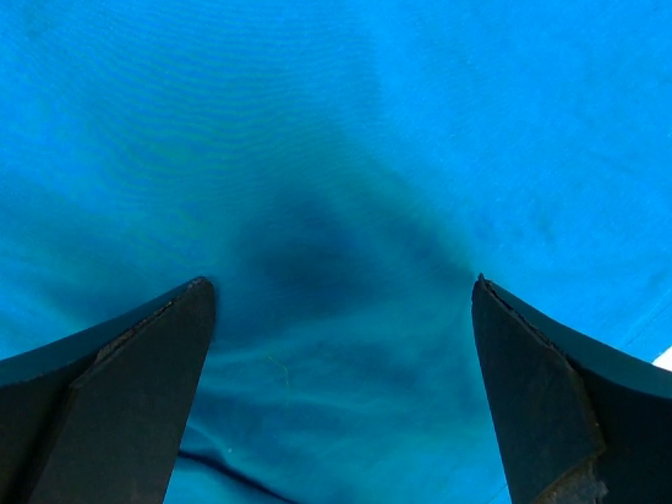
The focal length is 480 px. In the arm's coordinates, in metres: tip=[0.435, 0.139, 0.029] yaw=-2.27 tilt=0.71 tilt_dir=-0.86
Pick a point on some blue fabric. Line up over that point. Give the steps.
Blue fabric: pixel (339, 129)
Where the gripper would land: (339, 280)
Error right in the picture ~ 0.000 m
Error up in the picture ~ 0.050 m
Picture right, in the arm's axes = (cos(yaw), sin(yaw)) = (cos(-2.27), sin(-2.27)) = (-0.644, -0.765)
Picture up, in the arm's axes = (-sin(yaw), cos(yaw)) = (0.765, -0.644)
Move = error right * picture right + error up * picture up = 0.000 * (-0.644, -0.765) + 0.050 * (0.765, -0.644) = (0.038, -0.032) m
Goal = tip + move = (0.435, 0.139) + (0.038, -0.032) = (0.473, 0.107) m
Length of the move = sqrt(0.038**2 + (-0.032)**2) = 0.050 m
Already lined up (within 0.02 m)? 0.050 >= 0.02, so no
